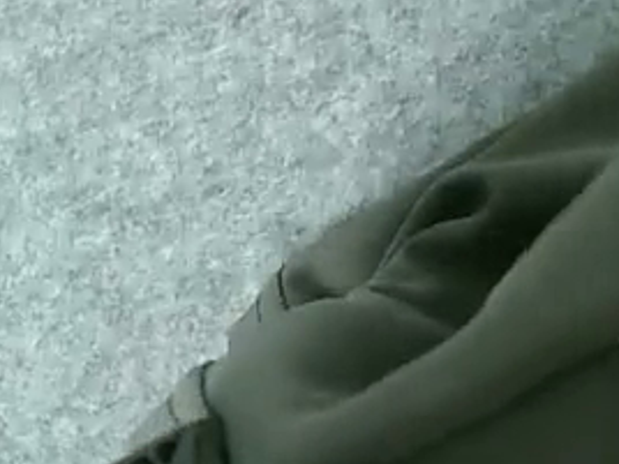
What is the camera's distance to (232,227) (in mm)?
264

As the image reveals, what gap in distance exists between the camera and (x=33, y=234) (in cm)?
28.5

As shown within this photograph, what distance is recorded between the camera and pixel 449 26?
0.248 metres

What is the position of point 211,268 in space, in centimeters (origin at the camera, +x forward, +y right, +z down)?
(26.5, -2.5, 0.9)

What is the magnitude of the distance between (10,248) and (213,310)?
0.213 ft

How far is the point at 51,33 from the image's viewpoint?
0.288m

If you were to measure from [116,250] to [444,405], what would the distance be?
0.164 meters

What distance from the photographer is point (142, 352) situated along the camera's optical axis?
27.0 cm

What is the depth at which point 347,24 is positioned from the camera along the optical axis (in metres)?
0.258

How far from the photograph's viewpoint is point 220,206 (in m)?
0.266

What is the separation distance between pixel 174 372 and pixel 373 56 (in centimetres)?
9.4

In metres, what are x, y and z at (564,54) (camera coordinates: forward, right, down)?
(0.238, 0.058, -0.040)

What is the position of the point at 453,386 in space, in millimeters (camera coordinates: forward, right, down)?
(127, 18, 19)

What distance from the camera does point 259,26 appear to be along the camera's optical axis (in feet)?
0.874

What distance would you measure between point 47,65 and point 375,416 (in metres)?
0.194

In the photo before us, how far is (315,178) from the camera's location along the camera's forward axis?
0.257 m
